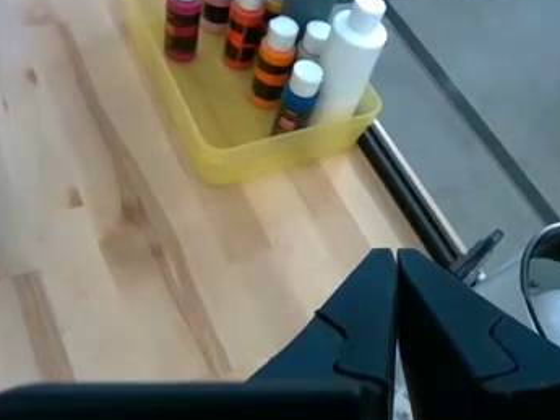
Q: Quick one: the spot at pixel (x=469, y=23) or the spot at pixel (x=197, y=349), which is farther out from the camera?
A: the spot at pixel (x=469, y=23)
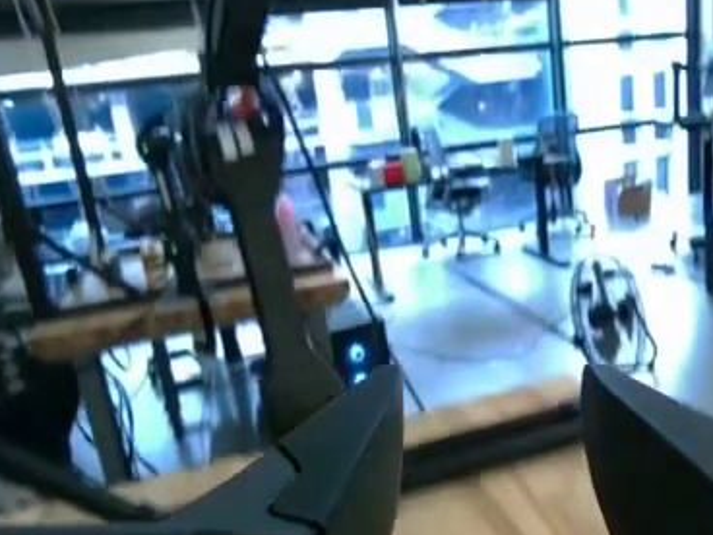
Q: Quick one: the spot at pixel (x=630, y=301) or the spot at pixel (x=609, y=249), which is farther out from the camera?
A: the spot at pixel (x=609, y=249)
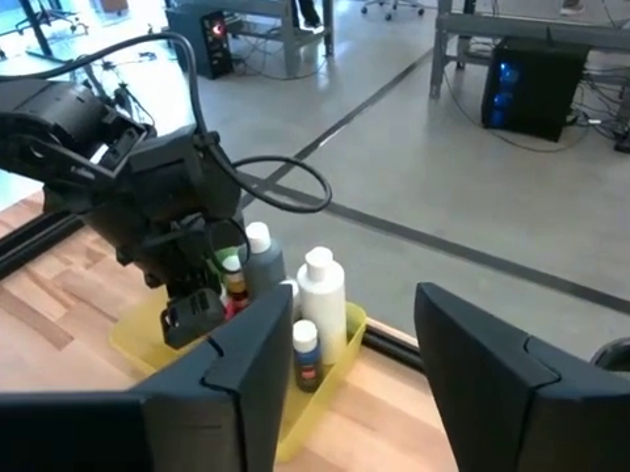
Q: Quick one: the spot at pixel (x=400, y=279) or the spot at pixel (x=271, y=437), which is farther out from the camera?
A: the spot at pixel (x=400, y=279)
